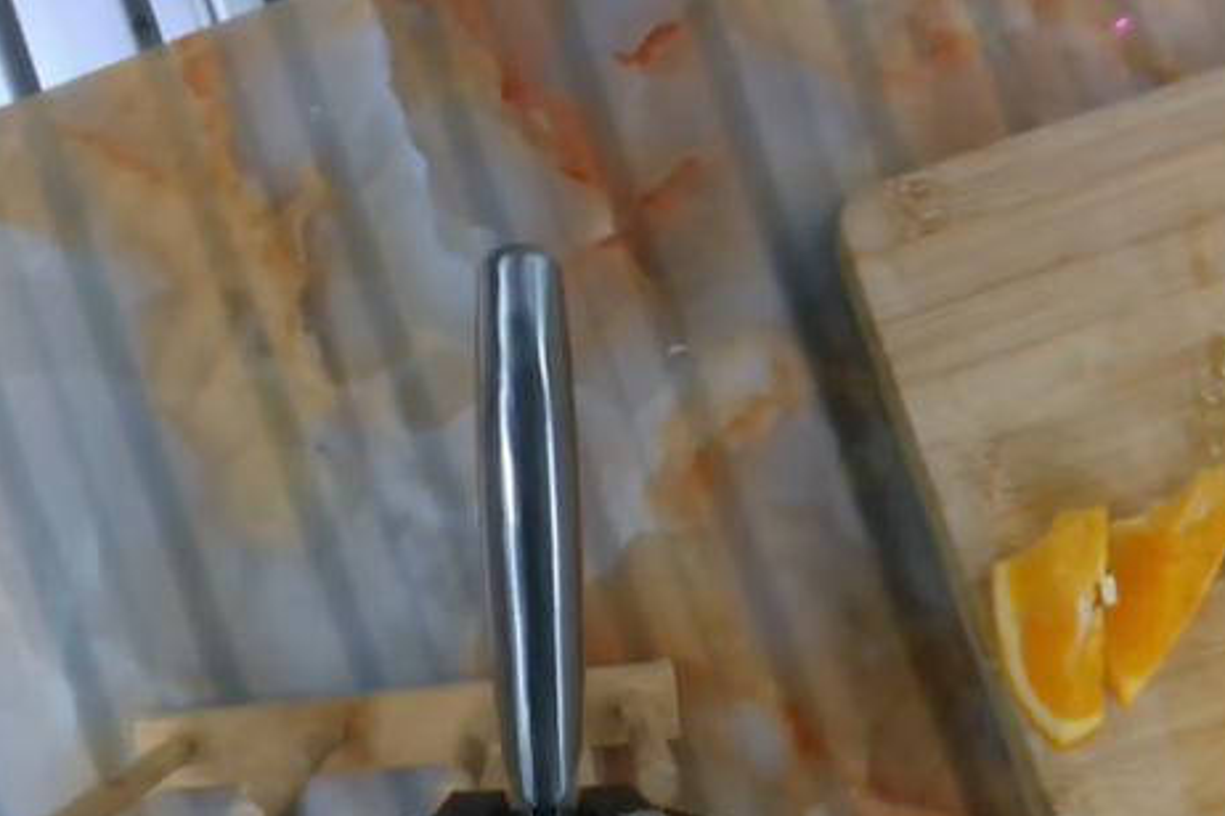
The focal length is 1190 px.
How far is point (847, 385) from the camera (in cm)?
36.5
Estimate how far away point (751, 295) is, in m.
0.365
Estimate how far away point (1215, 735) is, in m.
0.345
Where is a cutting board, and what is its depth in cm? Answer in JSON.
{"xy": [1122, 279], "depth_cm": 34.7}
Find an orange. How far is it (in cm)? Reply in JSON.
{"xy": [1170, 544], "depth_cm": 32.2}
